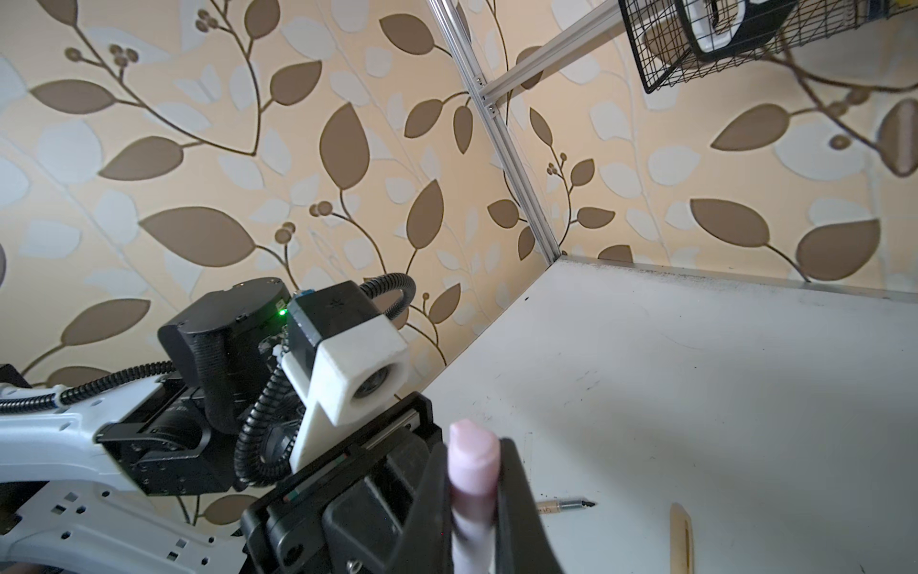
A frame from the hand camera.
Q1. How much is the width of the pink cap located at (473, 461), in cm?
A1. 1.3

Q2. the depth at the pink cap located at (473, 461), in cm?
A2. 7.6

